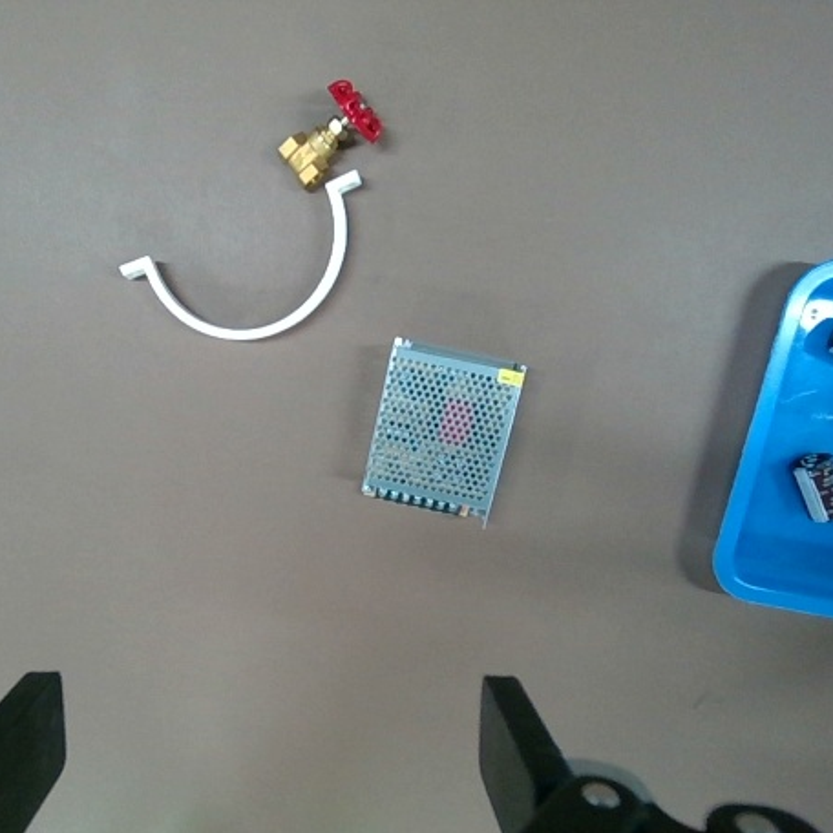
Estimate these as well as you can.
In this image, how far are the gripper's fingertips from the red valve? I estimate 45 cm.
